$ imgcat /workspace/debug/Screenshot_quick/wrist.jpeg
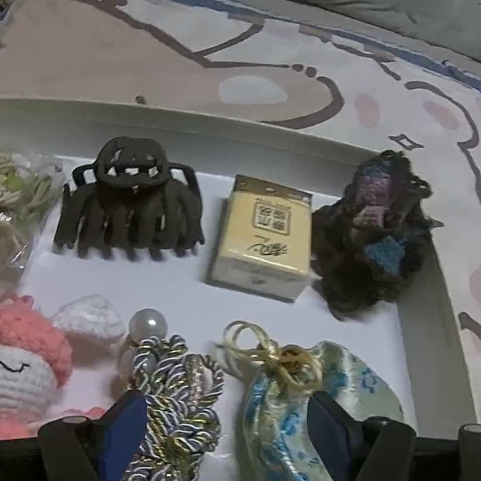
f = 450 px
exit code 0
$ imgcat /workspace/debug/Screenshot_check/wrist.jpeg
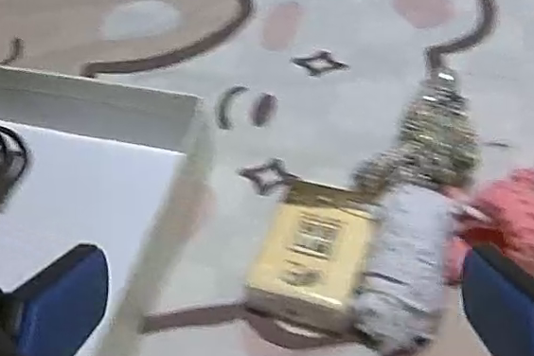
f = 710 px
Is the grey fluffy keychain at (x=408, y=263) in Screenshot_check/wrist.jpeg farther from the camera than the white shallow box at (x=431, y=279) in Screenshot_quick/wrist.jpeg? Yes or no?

Yes

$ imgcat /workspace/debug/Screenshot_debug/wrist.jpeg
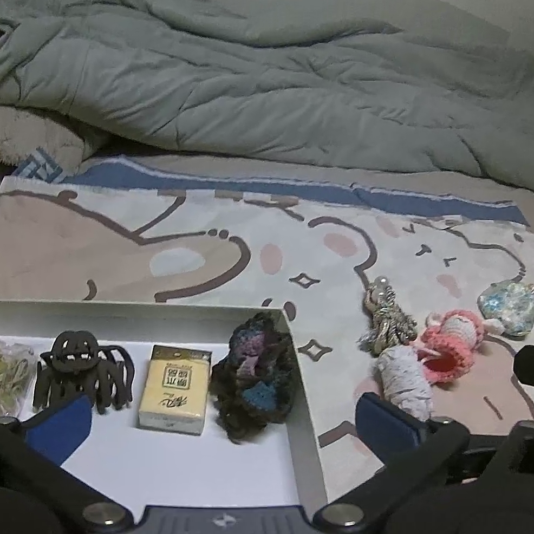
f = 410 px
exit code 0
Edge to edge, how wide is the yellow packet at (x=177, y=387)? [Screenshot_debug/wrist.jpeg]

About 5.3 centimetres

